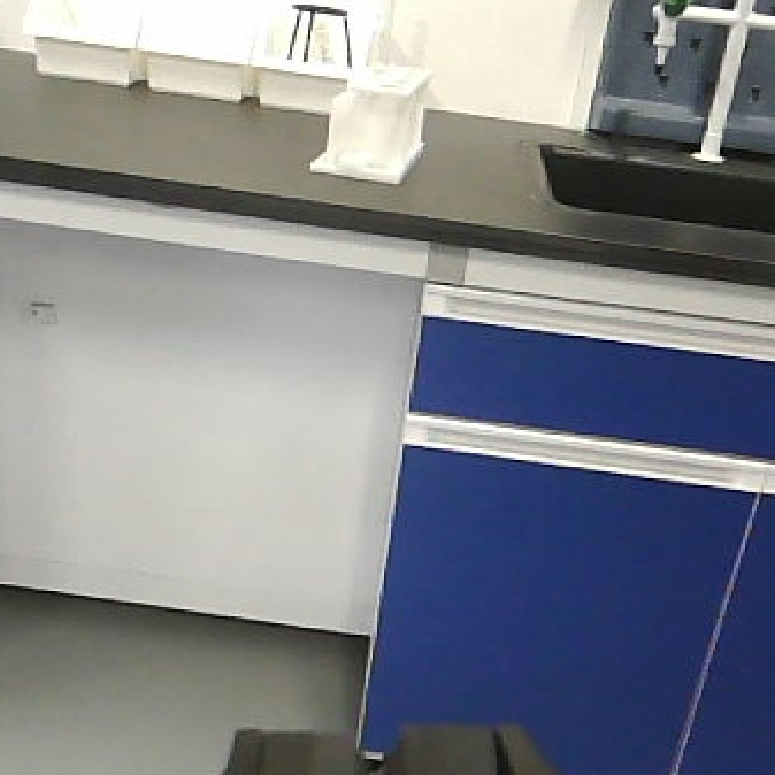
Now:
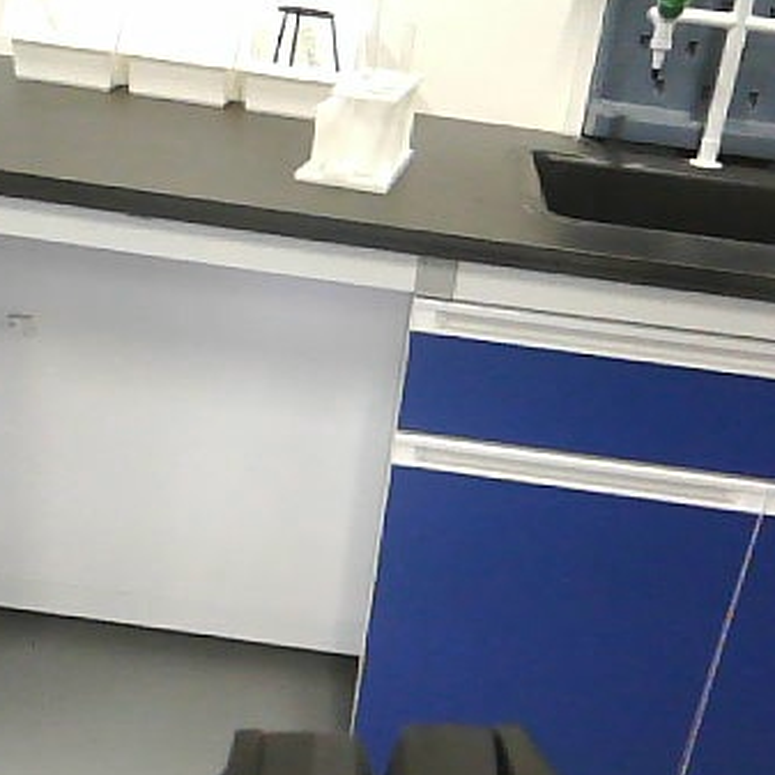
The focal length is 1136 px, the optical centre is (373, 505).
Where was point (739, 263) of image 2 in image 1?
[739, 250]
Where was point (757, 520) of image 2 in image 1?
[755, 499]
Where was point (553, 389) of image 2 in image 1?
[559, 372]
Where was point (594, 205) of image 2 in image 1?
[599, 196]
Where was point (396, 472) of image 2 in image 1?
[408, 453]
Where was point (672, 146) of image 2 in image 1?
[675, 140]
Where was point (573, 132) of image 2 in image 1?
[579, 126]
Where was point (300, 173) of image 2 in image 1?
[315, 164]
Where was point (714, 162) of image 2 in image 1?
[716, 155]
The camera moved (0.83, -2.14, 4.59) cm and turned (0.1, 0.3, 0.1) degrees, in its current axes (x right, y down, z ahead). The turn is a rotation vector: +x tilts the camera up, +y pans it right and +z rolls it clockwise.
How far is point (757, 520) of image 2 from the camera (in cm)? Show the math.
Match in image 1: (755, 499)
Lens distortion: small
Corrected for the turn = (755, 499) rotated by (-0.1, -0.3, -0.1) degrees = (748, 500)
Parallax in y = 500 - 520 = -20 px
Pixels from centre = 500 - 505 = -5 px
Depth = (focal length * move down - pixels from centre * move ahead) / parallax = (1136 * (-2.14) - (-5) * 4.59) / (-20) = (-2431.04 - (-22.95)) / (-20) = -2408.09 / (-20) = 120.4 cm
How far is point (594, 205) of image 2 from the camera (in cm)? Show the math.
Match in image 1: (599, 196)
Lens distortion: small
Corrected for the turn = (599, 196) rotated by (-0.1, -0.3, -0.1) degrees = (592, 198)
Parallax in y = 198 - 205 = -7 px, too small to triangulate
Estimated depth ≈ 156.6 cm
